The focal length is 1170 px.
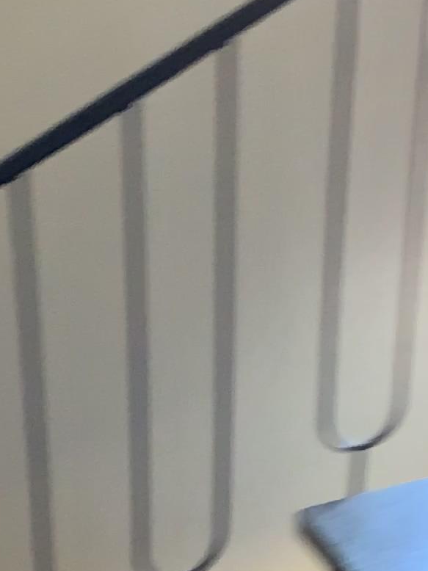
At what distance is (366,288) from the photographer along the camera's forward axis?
2.18 metres

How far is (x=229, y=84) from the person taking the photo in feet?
5.49

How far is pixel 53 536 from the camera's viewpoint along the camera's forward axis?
2171mm

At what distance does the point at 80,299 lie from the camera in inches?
78.7

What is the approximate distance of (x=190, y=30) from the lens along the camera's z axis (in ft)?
6.05

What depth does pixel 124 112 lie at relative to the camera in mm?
1844

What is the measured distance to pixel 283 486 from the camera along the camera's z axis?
2300mm

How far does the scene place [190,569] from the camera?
231 centimetres

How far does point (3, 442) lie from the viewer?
6.71 ft
